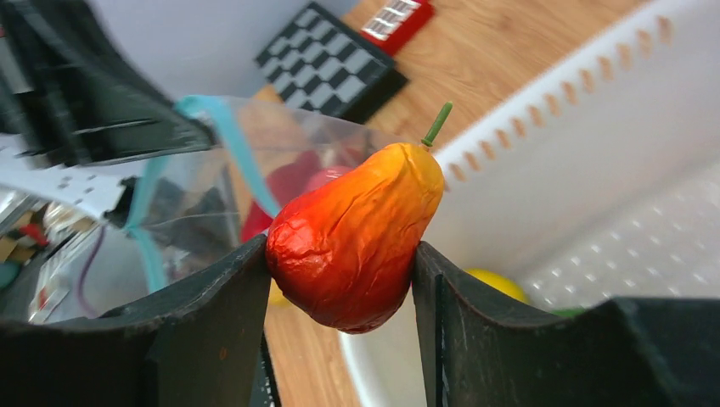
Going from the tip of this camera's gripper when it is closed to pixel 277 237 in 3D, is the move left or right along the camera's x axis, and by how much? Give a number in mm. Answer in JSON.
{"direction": "left", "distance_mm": 22}

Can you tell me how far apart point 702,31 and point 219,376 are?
0.30 metres

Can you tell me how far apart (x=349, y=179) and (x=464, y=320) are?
7.3 cm

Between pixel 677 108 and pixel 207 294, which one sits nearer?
pixel 207 294

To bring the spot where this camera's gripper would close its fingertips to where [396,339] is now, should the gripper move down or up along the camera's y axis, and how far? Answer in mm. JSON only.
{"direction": "down", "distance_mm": 75}

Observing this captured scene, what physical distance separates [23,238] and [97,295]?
18.97 inches

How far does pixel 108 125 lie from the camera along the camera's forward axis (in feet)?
0.77

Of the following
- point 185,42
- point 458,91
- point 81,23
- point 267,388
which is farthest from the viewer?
point 185,42

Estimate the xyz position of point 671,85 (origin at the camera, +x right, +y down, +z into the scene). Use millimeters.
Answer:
(204, -76, 234)

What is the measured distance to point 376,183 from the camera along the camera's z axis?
0.13 meters

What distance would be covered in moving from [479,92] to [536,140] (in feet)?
0.72

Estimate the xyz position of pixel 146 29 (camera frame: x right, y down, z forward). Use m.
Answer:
(-0.354, -0.291, 0.608)

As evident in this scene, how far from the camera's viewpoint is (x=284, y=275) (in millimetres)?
123

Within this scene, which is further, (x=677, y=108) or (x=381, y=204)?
(x=677, y=108)

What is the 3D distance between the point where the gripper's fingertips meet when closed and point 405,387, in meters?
0.13

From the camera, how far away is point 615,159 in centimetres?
26.6

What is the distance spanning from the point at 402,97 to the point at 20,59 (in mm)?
393

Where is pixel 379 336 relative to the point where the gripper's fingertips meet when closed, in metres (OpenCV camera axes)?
(0.021, 0.068, 0.083)

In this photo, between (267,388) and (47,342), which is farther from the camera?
(267,388)

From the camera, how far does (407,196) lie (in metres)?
0.13

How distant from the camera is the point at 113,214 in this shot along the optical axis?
451 mm

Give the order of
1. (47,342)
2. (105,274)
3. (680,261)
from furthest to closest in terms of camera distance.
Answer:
1. (105,274)
2. (680,261)
3. (47,342)

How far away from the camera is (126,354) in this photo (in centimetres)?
5.4

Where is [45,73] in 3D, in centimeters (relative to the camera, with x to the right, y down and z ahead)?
(-18.3, -7.5, 21.2)

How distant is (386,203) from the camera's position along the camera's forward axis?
12.7 cm

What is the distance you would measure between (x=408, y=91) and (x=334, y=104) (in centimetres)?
10.3

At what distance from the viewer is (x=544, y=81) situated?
223 mm
